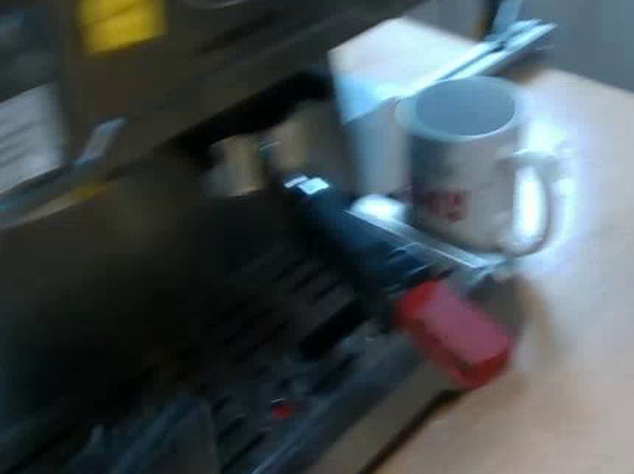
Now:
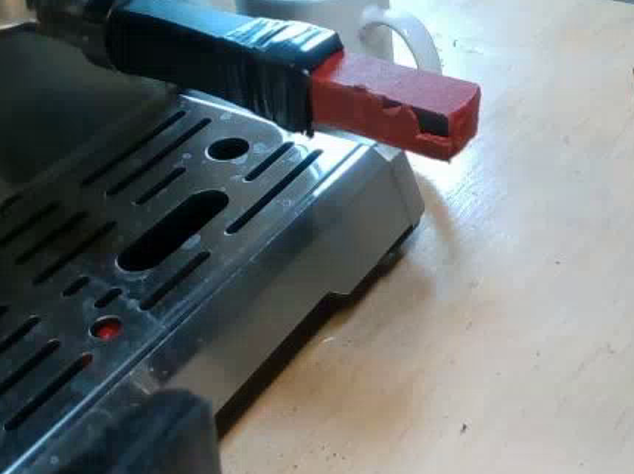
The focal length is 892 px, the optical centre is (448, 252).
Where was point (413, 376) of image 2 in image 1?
[500, 462]
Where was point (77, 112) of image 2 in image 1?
[272, 224]
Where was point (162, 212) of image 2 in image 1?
[326, 313]
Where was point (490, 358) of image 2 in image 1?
[563, 456]
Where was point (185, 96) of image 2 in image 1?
[351, 209]
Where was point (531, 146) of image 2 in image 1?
[627, 265]
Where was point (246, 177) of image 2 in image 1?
hidden
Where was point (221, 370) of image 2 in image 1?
[357, 446]
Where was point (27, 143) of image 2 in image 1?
[235, 248]
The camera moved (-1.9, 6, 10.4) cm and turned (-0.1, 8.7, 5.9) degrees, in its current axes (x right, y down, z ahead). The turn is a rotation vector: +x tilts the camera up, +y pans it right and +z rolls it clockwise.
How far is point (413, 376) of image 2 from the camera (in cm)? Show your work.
Match in image 1: (500, 462)
Lens distortion: small
Corrected for the turn = (500, 462) rotated by (0.1, -8.7, -5.9) degrees = (386, 461)
Disparity in y = 461 - 376 = 85 px
Pixels from centre = 461 - 252 = 209 px
Depth = (focal length * move down - pixels from centre * move ahead) / disparity = (892 * 6 - 209 * 10.4) / 85 = (5352 - 2173.6) / 85 = 3178.4 / 85 = 37.4 cm
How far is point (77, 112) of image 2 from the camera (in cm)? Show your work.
Match in image 1: (272, 224)
Lens distortion: small
Corrected for the turn = (272, 224) rotated by (0.1, -8.7, -5.9) degrees = (124, 247)
Disparity in y = 247 - 112 = 135 px
Pixels from centre = 247 - 252 = -5 px
Depth = (focal length * move down - pixels from centre * move ahead) / disparity = (892 * 6 - (-5) * 10.4) / 135 = (5352 - (-52)) / 135 = 5404 / 135 = 40.0 cm
